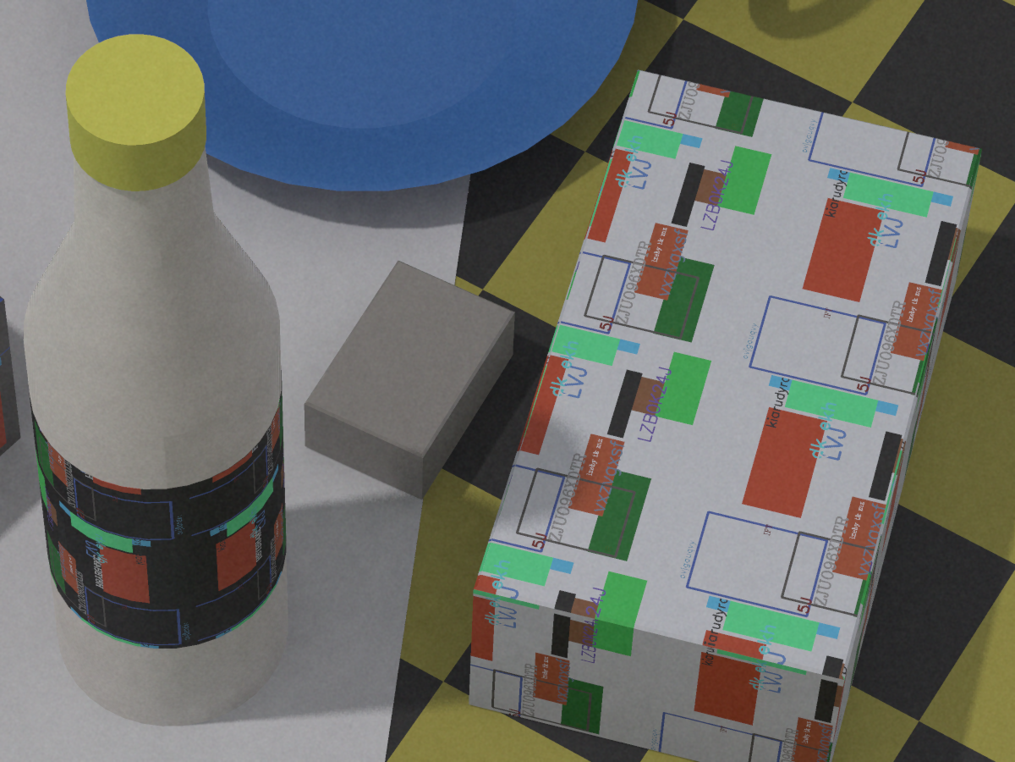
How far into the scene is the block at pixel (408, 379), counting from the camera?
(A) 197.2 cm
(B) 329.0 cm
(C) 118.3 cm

C

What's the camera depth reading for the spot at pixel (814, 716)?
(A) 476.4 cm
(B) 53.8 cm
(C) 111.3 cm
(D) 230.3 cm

C

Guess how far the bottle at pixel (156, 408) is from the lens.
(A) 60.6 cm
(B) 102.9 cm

B

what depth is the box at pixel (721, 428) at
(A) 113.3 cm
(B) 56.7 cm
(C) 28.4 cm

A

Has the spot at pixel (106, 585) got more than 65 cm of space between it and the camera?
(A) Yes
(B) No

A

